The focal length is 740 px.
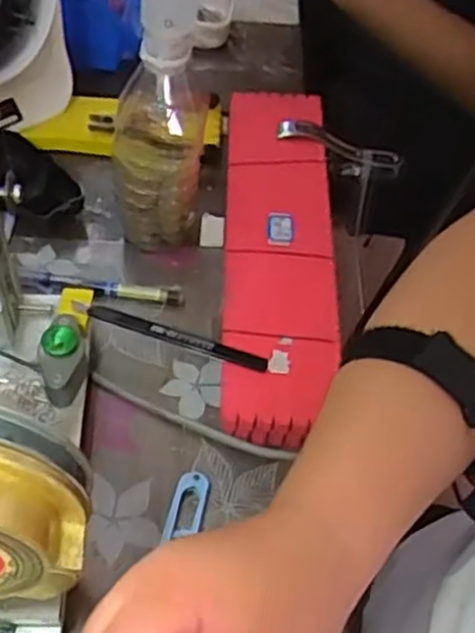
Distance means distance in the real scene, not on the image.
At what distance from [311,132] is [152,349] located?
250mm

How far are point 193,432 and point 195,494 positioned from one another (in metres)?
0.047

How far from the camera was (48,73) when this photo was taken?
25.44 inches

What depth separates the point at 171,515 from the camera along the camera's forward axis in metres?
0.446

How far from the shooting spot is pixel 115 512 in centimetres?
44.4

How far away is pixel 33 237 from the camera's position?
58.8 centimetres

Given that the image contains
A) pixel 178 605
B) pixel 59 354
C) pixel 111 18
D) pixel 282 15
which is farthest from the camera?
pixel 282 15

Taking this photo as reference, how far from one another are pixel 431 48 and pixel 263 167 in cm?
23.1

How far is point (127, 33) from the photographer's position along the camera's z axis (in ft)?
2.320

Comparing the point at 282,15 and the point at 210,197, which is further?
the point at 282,15

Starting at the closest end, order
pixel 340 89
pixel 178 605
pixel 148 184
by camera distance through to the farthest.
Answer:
pixel 178 605 < pixel 148 184 < pixel 340 89

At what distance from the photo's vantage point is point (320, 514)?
0.304 metres

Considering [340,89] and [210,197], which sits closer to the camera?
[210,197]

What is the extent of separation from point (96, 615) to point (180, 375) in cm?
25.8

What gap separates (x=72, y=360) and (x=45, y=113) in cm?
29.3

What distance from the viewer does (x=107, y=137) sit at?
0.642 m

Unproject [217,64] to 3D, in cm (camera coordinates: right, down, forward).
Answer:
(-2.2, -23.8, 73.6)

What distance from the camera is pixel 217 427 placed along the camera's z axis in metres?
0.487

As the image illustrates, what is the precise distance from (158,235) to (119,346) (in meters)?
0.099

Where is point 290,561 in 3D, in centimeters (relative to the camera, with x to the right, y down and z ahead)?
(2.0, 9.7, 28.4)

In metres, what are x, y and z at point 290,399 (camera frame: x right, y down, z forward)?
(0.034, 0.056, 0.483)

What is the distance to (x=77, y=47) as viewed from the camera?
703mm

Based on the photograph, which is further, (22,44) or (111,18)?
(111,18)
